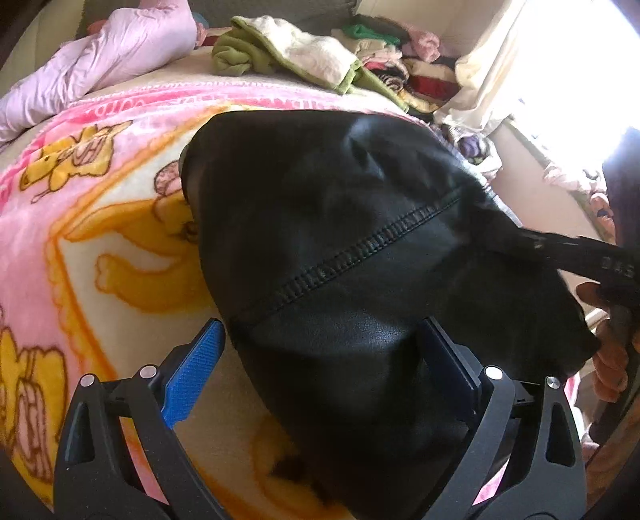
The picture puts the surface at column 333, row 123 at a depth of 13.6cm.
Measured from the camera, the closer of the surface at column 167, row 135 and the surface at column 521, row 257 is the surface at column 521, row 257.
Of the surface at column 390, row 97 and the surface at column 438, row 123, the more remote from the camera is the surface at column 438, row 123.
In this image, the depth of the surface at column 401, row 436 is roughly 8.1cm.
Measured from the camera, the surface at column 421, row 299 is 11.1cm away.
Going straight from the surface at column 521, row 257 to the surface at column 401, row 436 covers 11.7cm.
